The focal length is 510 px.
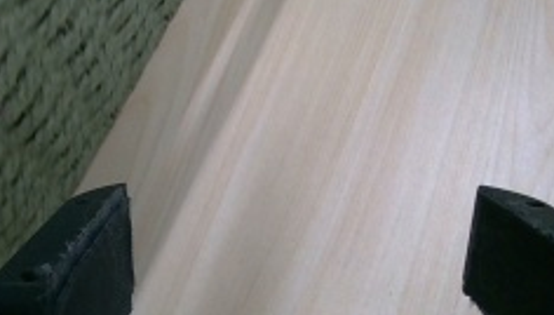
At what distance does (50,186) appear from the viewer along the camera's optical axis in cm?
18.1

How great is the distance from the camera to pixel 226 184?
21.2 centimetres

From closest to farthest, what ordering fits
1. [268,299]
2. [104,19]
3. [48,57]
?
[48,57] < [104,19] < [268,299]

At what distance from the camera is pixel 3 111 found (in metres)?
0.140

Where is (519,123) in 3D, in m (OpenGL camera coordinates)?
(0.110, 0.015, -0.236)

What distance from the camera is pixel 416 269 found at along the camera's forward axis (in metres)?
0.208

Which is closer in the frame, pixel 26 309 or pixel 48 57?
pixel 26 309

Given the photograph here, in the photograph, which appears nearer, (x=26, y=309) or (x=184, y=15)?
(x=26, y=309)

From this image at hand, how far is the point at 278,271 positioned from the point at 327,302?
2.3 centimetres

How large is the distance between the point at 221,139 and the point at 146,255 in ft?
0.188

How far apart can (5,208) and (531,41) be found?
23.9 cm

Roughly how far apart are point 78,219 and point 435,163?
17.5cm

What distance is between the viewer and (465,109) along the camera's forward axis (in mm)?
235

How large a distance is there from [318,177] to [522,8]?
0.137m

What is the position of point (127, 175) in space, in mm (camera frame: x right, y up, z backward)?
(-62, -7, -209)

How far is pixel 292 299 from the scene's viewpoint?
199 mm

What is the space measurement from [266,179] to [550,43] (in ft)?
0.508

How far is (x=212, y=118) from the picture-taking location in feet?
0.725

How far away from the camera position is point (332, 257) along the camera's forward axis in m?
0.206

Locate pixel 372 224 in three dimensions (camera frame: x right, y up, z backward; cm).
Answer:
(3.9, -2.8, -21.2)

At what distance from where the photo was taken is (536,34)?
9.97 inches

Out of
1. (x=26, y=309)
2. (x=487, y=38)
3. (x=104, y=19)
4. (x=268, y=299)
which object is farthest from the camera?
(x=487, y=38)

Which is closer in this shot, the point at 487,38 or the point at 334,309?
the point at 334,309
